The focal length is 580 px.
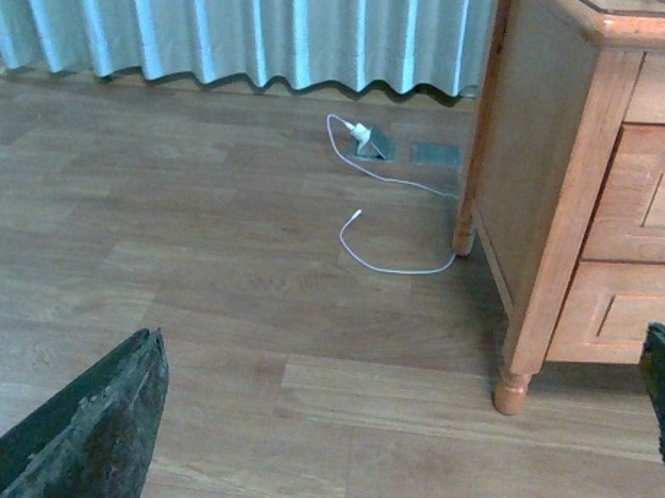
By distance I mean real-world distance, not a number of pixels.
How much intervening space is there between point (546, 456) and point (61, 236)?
0.857 metres

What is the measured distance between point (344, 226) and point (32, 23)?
1.158m

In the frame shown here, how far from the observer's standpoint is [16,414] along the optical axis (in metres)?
0.728

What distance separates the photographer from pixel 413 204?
117.3 centimetres

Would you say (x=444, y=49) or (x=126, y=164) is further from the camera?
(x=444, y=49)

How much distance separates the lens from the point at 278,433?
2.353 feet

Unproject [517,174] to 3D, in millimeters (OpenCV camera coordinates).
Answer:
(221, -89, 684)

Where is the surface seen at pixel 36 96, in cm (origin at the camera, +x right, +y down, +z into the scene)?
(-78.3, -40.5, 152.2)

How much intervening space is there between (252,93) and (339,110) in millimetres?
264

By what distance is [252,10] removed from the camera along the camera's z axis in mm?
1480

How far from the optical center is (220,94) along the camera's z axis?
1602 millimetres

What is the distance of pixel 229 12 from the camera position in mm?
1515

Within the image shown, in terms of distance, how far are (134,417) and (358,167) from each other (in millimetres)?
1224

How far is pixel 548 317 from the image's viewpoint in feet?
2.055

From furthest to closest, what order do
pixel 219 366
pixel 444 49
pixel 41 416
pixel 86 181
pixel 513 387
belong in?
pixel 444 49 → pixel 86 181 → pixel 219 366 → pixel 513 387 → pixel 41 416

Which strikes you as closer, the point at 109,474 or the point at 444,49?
the point at 109,474

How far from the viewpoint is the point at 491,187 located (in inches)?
32.76

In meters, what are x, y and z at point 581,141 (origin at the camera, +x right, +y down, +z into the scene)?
(0.218, -0.094, 0.500)

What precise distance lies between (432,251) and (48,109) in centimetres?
105.4

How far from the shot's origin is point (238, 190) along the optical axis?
1.182 metres

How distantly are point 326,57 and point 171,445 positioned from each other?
1174mm

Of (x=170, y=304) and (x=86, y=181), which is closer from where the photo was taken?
(x=170, y=304)

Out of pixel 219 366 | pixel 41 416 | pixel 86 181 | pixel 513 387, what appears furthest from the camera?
pixel 86 181
